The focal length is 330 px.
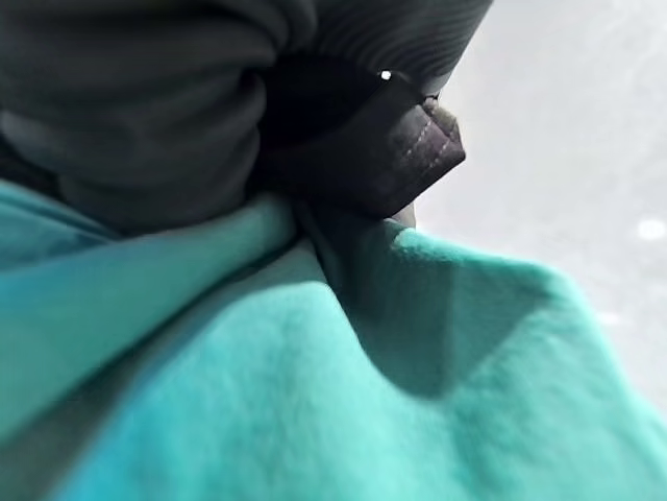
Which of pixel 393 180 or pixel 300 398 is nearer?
pixel 300 398

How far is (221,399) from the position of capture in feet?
0.159

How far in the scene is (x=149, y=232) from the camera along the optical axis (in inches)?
2.53

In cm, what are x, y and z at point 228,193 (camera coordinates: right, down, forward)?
(-1.8, -1.5, 6.6)

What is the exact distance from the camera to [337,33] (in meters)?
0.065

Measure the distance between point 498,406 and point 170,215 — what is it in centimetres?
6.8

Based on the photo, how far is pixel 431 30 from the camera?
6.5 cm

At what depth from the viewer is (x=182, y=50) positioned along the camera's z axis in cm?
4.9

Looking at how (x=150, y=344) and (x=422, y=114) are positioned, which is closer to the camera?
(x=150, y=344)

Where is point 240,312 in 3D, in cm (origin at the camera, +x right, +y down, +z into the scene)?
(-1.4, 0.8, 5.8)

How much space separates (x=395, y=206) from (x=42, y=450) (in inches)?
3.14

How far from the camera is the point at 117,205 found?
0.201ft

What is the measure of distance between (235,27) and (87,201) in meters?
0.040

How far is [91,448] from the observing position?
45mm

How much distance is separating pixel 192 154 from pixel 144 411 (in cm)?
4.2

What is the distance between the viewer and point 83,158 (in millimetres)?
56

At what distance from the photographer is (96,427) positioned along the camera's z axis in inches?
1.81

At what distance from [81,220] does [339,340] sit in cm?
5.1

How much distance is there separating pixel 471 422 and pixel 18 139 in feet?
0.289

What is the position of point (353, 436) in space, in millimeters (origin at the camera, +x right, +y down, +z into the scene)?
(5, 25, 47)
